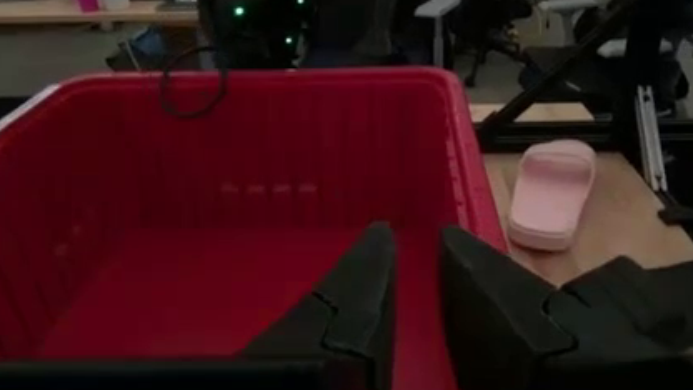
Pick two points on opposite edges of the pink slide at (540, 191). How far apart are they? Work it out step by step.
Real size ≈ 8.6 cm
Edges: (515, 186), (583, 201)
Size in the image = sqrt((583 - 515)^2 + (201 - 186)^2) = 70 px
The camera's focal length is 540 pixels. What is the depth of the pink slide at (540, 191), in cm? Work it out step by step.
Depth = focal length * real size / size in the image = 540 * 8.6 / 70 = 66.3 cm
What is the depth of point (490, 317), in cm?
7.2
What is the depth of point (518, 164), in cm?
81.6
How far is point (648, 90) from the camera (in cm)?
77.4
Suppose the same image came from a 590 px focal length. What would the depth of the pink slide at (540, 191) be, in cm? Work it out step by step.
Depth = focal length * real size / size in the image = 590 * 8.6 / 70 = 72.5 cm
